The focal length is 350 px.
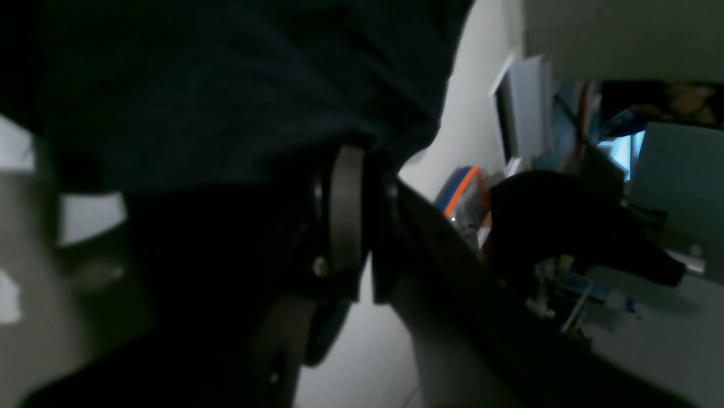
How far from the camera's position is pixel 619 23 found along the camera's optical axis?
0.456m

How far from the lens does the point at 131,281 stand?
0.506ft

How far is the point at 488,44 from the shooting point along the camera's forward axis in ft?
1.507

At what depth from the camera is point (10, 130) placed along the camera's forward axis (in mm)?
120

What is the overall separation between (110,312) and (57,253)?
0.112 feet

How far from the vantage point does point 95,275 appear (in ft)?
0.470

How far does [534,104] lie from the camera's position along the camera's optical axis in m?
0.540

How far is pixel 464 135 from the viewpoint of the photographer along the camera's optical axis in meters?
0.452

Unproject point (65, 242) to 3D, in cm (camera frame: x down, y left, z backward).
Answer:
(1.5, 11.6, -13.4)

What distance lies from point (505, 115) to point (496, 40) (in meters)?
0.123

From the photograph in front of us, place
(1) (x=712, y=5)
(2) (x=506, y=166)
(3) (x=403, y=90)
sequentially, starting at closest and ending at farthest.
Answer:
(3) (x=403, y=90), (1) (x=712, y=5), (2) (x=506, y=166)

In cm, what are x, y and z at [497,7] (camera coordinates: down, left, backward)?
(-25.8, -17.9, -46.0)

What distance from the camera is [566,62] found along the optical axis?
1.718ft

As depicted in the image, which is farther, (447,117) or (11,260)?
(447,117)

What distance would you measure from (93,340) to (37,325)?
0.070 feet

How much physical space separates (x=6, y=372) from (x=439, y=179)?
379 millimetres

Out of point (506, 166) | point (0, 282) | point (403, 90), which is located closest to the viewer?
point (0, 282)

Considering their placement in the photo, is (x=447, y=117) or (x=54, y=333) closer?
(x=54, y=333)

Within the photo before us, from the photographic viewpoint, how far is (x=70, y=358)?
5.63 inches

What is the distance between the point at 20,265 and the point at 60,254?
1.4 centimetres

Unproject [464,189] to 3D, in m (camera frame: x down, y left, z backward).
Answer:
(-0.018, -0.128, -0.433)

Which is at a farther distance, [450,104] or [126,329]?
[450,104]

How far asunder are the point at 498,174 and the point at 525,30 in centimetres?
22.3
